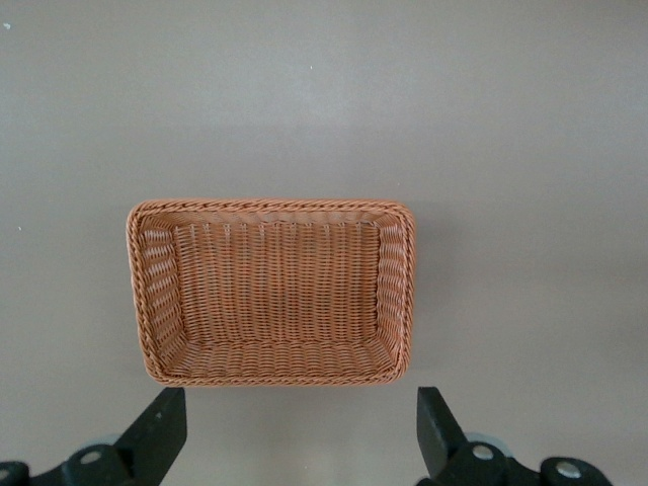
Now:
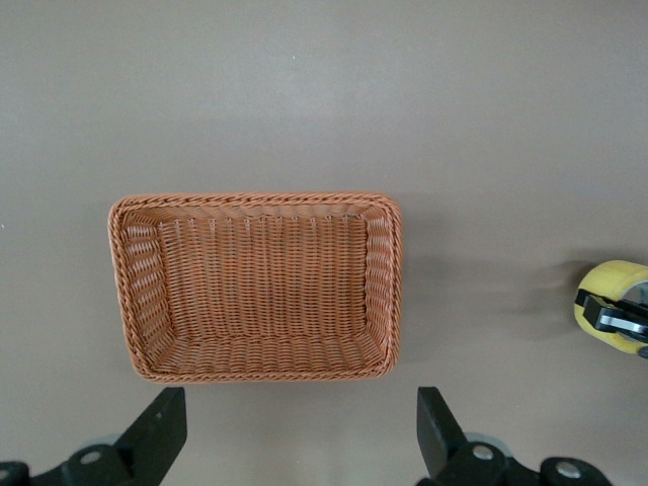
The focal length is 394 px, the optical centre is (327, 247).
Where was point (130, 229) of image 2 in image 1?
[147, 233]
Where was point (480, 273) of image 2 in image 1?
[490, 281]
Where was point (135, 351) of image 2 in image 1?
[148, 354]
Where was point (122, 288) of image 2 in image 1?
[137, 291]
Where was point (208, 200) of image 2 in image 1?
[225, 206]
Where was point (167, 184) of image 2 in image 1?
[183, 189]
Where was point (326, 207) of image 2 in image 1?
[341, 214]
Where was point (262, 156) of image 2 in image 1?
[278, 163]
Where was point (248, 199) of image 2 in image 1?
[265, 206]
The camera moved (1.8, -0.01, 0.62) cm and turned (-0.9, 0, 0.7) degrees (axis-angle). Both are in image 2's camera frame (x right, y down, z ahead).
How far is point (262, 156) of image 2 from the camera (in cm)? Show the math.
Same point in image 1: (278, 163)
Lens distortion: small
With the camera's turn undone = (278, 163) rotated by (0.9, 0, -0.7) degrees = (277, 157)
Disparity in x = 277 - 262 = 15 px
Pixels from centre = 277 - 327 = -50 px
Depth = (focal length * move right - pixels from centre * move ahead) / disparity = (394 * 1.8 - (-50) * 0.62) / 15 = (709.2 - (-31)) / 15 = 740.2 / 15 = 49.3 cm
